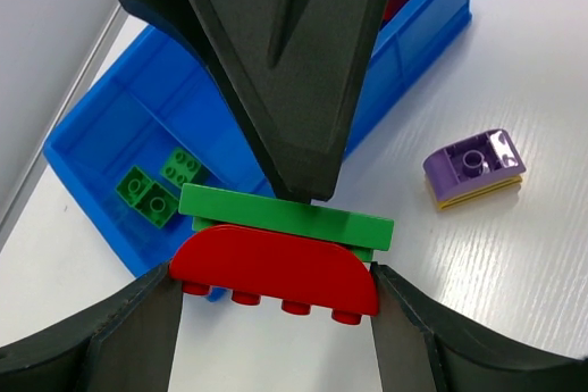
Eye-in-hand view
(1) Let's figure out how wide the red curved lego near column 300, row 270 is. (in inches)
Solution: The red curved lego near column 300, row 270: about 0.7in.
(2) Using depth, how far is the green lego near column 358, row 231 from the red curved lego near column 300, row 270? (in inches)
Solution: approx 0.8in
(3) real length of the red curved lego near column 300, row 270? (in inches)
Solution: I'd say 2.3in.
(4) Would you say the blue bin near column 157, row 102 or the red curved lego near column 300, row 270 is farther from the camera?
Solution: That would be the blue bin.
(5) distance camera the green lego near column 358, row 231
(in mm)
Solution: Close to 130mm.
